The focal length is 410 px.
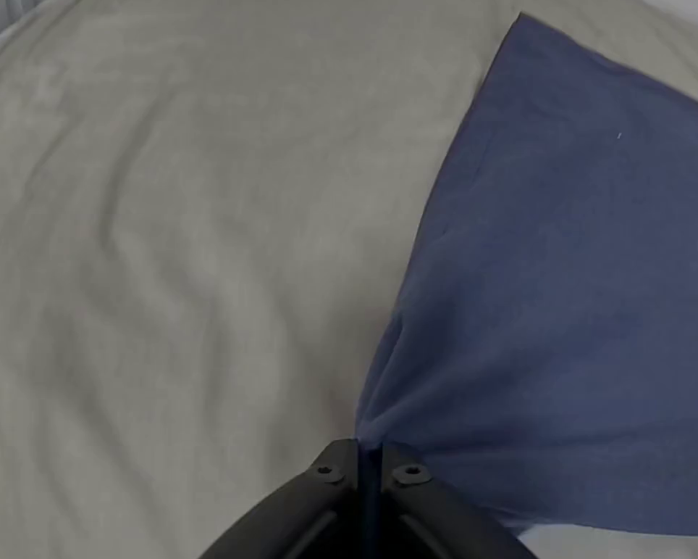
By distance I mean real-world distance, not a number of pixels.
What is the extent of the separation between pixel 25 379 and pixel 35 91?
31.8 centimetres

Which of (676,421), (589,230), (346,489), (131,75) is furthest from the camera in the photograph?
(131,75)

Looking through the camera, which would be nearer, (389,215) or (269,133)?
(389,215)

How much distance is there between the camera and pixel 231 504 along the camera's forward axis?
140 mm

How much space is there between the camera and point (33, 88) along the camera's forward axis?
0.314 meters

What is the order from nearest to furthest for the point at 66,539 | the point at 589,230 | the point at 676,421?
the point at 66,539, the point at 676,421, the point at 589,230

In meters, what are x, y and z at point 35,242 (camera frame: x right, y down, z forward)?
(-0.192, -0.020, 0.206)

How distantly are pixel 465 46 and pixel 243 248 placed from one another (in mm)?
288

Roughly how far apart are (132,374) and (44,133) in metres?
0.245

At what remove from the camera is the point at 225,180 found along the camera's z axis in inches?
9.07

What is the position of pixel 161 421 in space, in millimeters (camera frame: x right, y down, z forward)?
(-79, 59, 155)

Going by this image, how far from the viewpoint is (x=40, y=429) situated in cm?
14.8

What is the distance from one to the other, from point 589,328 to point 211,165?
9.02 inches

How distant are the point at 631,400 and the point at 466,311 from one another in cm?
9.1

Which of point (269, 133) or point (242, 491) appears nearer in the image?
point (242, 491)

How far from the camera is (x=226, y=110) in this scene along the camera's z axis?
0.886 feet

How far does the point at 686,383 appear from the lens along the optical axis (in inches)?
6.15

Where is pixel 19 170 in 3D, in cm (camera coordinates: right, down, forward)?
(-25.4, -7.9, 24.4)

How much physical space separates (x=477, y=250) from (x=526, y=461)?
4.06 inches

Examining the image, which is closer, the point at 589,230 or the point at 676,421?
the point at 676,421

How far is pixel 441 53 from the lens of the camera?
32.2cm

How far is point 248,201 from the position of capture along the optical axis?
22.1 cm

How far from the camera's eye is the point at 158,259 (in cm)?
19.9
